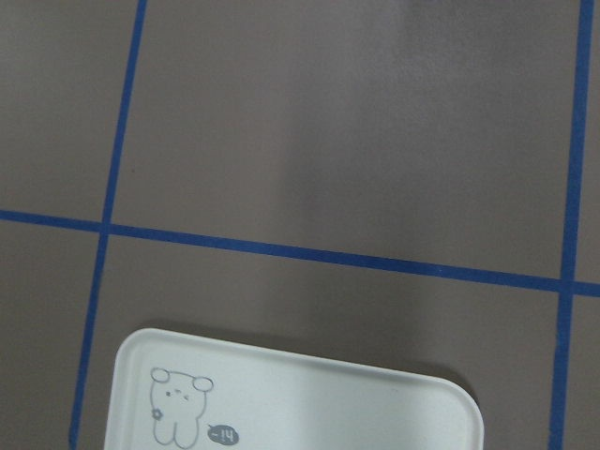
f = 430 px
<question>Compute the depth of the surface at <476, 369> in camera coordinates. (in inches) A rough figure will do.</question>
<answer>13 in</answer>
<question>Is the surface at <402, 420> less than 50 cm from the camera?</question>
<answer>yes</answer>
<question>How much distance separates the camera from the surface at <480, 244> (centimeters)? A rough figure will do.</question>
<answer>35 cm</answer>
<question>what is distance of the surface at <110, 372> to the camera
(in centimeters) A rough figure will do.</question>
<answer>40 cm</answer>
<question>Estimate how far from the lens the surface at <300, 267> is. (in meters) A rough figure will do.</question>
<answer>0.37 m</answer>
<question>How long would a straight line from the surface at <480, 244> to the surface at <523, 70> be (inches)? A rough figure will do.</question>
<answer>6 in</answer>
